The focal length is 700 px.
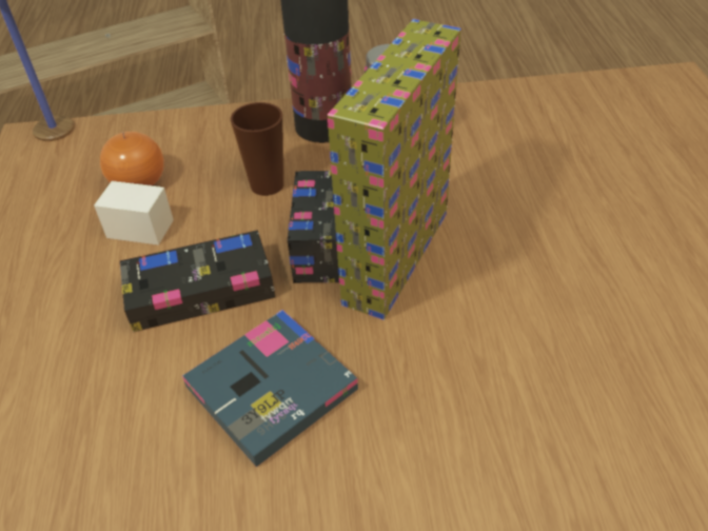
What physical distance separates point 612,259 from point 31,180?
784 mm

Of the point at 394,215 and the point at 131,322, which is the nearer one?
the point at 394,215

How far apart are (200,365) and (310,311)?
0.460 feet

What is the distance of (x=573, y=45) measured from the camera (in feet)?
8.253

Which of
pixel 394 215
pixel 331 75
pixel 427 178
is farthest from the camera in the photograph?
pixel 331 75

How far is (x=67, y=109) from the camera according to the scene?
2331 millimetres

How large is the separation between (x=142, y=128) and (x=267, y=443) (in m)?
0.604

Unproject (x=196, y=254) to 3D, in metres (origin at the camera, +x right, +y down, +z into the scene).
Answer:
(-0.182, -0.013, 0.813)

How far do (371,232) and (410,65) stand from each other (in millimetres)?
165

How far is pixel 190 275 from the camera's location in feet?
2.591

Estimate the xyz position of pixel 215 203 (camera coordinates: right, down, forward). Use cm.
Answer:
(-18.4, -8.2, 93.5)

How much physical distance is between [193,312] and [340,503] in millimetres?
281

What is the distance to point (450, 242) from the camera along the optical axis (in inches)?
34.14

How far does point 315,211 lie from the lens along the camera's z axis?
0.809 metres

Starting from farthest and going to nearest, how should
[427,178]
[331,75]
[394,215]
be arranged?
[331,75] > [427,178] > [394,215]

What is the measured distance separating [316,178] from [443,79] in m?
0.210

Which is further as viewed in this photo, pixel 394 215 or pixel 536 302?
pixel 536 302

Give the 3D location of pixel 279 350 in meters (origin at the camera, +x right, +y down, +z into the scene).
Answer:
(-0.078, 0.089, 0.732)

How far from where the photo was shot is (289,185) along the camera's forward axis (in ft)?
3.137

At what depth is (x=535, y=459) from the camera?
657 mm

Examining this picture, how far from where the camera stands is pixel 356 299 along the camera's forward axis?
780 millimetres

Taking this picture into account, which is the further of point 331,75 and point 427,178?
point 331,75

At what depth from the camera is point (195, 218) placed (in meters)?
0.916
